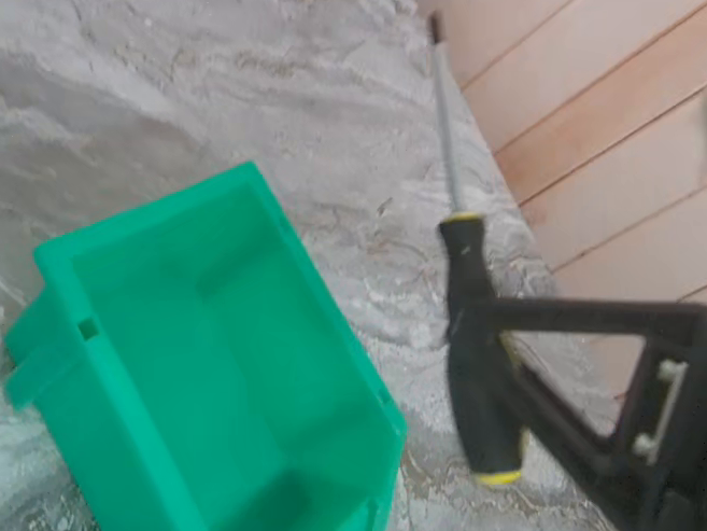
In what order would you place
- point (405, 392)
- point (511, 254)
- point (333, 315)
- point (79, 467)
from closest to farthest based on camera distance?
point (79, 467) < point (333, 315) < point (405, 392) < point (511, 254)

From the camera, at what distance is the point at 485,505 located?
18.74 inches

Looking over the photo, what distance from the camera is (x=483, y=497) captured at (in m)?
0.476

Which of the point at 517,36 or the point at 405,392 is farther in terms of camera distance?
the point at 517,36

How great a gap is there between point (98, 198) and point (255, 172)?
0.093 meters

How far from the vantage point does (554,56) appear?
0.640 metres

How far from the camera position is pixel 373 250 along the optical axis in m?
0.497

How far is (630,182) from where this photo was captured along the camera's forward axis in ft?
2.071

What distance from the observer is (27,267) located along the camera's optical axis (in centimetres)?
34.0

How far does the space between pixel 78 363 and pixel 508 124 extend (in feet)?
1.665

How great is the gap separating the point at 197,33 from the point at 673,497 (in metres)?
0.380

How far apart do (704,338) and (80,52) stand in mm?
347

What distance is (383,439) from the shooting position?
1.150 ft

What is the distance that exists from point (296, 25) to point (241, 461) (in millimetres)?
305

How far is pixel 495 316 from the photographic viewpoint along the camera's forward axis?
0.236 m

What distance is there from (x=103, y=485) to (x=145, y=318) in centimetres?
8.8

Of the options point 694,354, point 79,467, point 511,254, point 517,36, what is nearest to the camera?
point 694,354

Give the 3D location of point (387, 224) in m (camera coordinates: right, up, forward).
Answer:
(0.024, 0.030, 0.518)

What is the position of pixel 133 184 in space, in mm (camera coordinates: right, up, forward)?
(-120, 43, 393)

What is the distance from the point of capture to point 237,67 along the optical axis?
477 millimetres

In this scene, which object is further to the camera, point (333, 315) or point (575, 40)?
point (575, 40)

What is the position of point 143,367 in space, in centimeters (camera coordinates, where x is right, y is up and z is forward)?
(-10.2, -4.4, 36.1)
